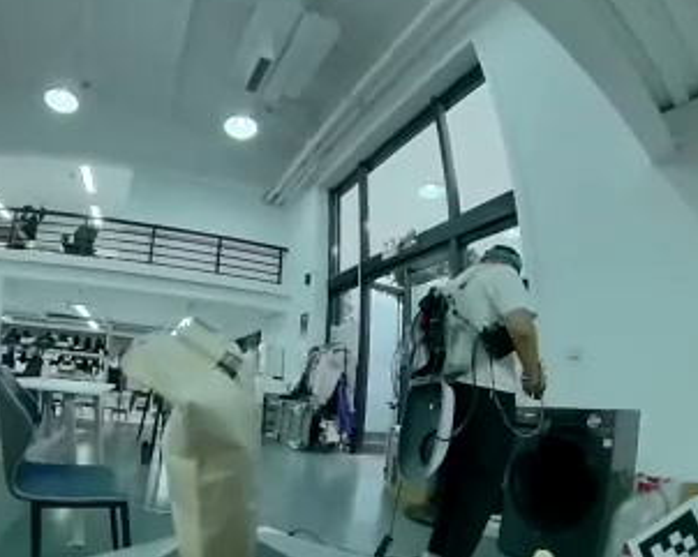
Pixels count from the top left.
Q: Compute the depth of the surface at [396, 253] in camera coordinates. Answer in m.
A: The depth is 4.679 m.
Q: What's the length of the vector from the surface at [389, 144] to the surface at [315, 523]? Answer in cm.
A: Looks like 498.1 cm.
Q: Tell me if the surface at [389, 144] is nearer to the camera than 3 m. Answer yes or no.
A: No
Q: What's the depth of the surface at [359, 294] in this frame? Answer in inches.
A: It's about 207.1 in away.
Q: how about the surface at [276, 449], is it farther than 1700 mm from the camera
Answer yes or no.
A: Yes
